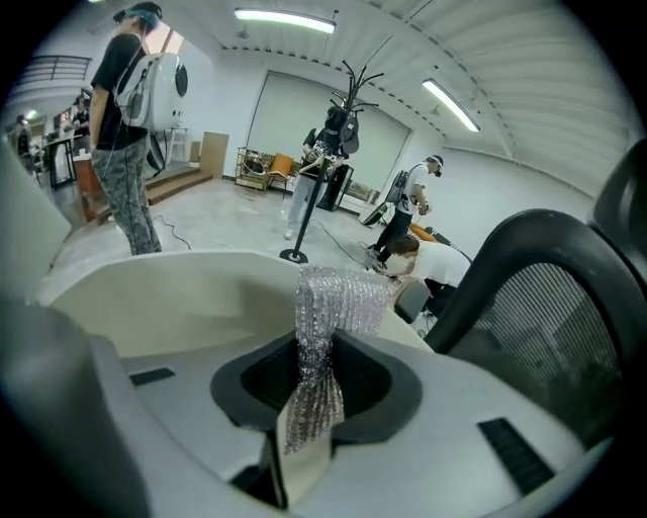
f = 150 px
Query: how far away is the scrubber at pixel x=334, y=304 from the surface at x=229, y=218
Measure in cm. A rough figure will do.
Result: approximately 214 cm
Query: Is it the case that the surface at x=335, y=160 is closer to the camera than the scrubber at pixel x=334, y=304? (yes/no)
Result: no
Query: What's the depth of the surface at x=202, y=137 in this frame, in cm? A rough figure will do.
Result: approximately 221 cm
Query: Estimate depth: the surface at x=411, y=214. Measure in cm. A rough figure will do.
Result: approximately 169 cm
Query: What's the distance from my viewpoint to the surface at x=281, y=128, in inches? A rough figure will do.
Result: approximately 102 in
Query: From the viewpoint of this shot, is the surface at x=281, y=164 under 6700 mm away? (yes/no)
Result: yes
